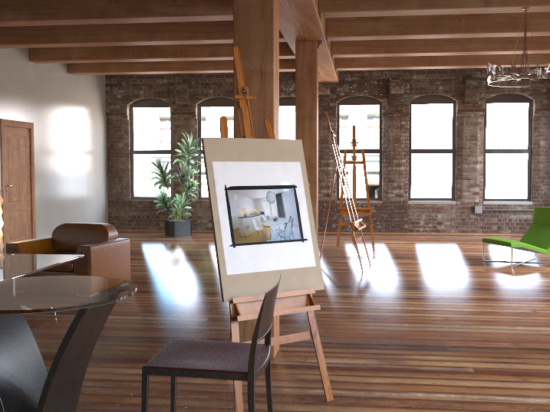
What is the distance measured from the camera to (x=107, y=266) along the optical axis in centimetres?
742

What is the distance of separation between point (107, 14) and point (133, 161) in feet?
22.8

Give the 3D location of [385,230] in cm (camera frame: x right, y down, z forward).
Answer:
(226, 50, 1391)

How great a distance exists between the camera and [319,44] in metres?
9.29

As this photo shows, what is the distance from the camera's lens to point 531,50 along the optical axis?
1013cm

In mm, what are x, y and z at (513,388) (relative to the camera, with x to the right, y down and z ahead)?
(1495, 1147, 4249)

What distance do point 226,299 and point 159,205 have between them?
11.0m

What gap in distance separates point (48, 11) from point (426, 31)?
186 inches

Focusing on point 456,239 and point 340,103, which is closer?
point 456,239

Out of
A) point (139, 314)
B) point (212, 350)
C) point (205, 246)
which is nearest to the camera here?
point (212, 350)

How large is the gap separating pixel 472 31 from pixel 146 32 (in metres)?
4.39

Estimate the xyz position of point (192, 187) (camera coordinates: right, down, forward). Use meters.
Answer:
(-1.67, -0.38, 13.75)

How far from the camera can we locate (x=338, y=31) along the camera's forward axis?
9048mm

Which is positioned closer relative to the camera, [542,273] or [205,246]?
[542,273]

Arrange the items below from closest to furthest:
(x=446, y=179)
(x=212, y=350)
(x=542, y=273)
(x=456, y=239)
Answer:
(x=212, y=350) < (x=542, y=273) < (x=456, y=239) < (x=446, y=179)

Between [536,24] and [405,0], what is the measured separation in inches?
90.1

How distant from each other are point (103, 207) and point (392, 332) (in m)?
9.91

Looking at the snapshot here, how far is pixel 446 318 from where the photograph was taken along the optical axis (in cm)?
619

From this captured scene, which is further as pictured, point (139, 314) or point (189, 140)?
point (189, 140)

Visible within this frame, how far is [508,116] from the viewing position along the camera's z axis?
1364 centimetres

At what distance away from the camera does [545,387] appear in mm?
4277

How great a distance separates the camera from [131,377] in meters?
4.51

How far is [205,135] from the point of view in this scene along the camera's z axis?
14.5m
